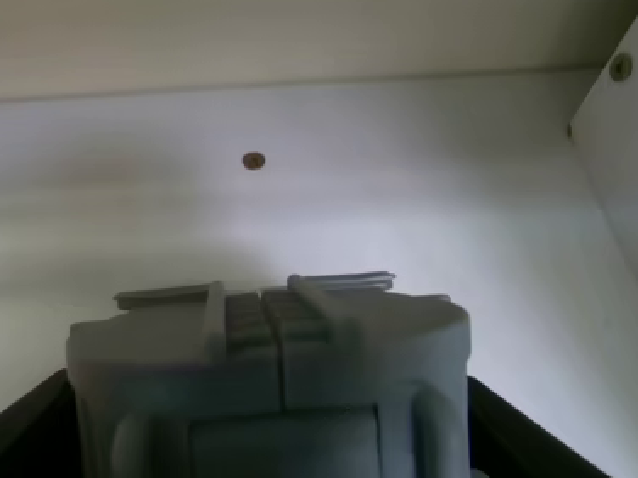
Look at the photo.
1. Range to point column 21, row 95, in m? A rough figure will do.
From where the picture was taken, point column 21, row 95 is about 0.19m away.
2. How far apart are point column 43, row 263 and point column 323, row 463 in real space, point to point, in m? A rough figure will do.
The distance of point column 43, row 263 from point column 323, row 463 is about 0.12m.
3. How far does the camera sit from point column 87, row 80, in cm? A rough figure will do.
Point column 87, row 80 sits 18cm from the camera.
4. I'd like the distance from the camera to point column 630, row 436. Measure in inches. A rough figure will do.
The camera is separated from point column 630, row 436 by 6in.
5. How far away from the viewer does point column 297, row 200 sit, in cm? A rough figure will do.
The depth of point column 297, row 200 is 18cm.
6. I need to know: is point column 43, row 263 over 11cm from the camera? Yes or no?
yes
